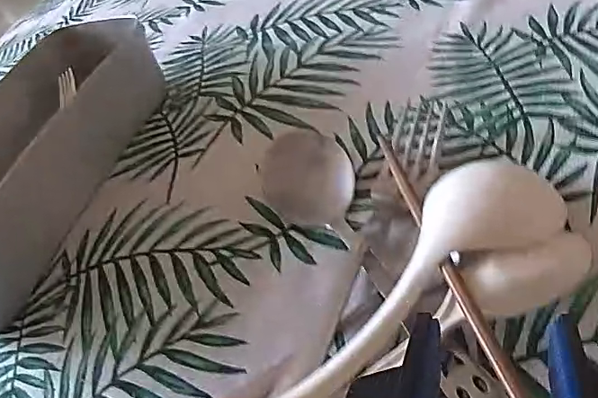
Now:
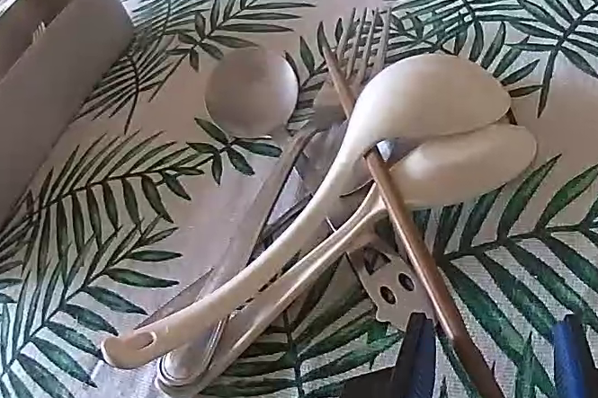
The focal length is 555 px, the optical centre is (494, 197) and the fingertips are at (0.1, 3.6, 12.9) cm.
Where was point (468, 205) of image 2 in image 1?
[532, 313]
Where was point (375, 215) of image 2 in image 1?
[452, 322]
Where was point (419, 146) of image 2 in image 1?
[490, 258]
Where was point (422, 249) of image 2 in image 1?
[500, 359]
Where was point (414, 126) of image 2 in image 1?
[483, 237]
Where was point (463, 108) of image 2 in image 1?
[526, 220]
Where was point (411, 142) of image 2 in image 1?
[481, 253]
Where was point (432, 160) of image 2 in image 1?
[503, 273]
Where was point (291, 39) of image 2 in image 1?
[340, 120]
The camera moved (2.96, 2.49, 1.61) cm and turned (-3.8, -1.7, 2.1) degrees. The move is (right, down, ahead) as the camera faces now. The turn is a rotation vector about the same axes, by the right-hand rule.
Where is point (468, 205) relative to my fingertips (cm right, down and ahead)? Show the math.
In image 1: (532, 313)
Lens distortion: small
Without the rotation = (532, 313) rotated by (3.8, 1.7, -2.1) degrees = (552, 274)
Shift in x = 552 - 468 = 84 px
Pixels from centre = 552 - 494 = 58 px
Depth = (focal length * move right - pixels from centre * move ahead) / shift = (555 * 2.96 - 58 * 1.61) / 84 = (1642.8 - 93.38) / 84 = 1549.42 / 84 = 18.4 cm
Right of the camera = (x - centre x) * depth / focal length = (468 - 494) * 18.4 / 555 = -0.9 cm
Down from the camera = (y - centre y) * depth / focal length = (205 - 197) * 18.4 / 555 = 0.3 cm
Offset = (right, down, depth) - fingertips = (-0.9, 0.3, 18.4) - (0.1, 3.6, 12.9) = (-1.0, -3.3, 5.5) cm
Would closing now pinch that exact spot? no
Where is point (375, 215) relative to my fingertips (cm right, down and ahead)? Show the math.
In image 1: (452, 322)
Lens distortion: small
Without the rotation = (452, 322) rotated by (3.8, 1.7, -2.1) degrees = (473, 285)
Shift in x = 473 - 375 = 98 px
Pixels from centre = 473 - 494 = -21 px
Depth = (focal length * move right - pixels from centre * move ahead) / shift = (555 * 2.96 - (-21) * 1.61) / 98 = (1642.8 - (-33.81)) / 98 = 1676.61 / 98 = 17.1 cm
Right of the camera = (x - centre x) * depth / focal length = (375 - 494) * 17.1 / 555 = -3.7 cm
Down from the camera = (y - centre y) * depth / focal length = (215 - 197) * 17.1 / 555 = 0.6 cm
Offset = (right, down, depth) - fingertips = (-3.7, 0.6, 17.1) - (0.1, 3.6, 12.9) = (-3.8, -3.0, 4.2) cm
Would closing now pinch that exact spot? no
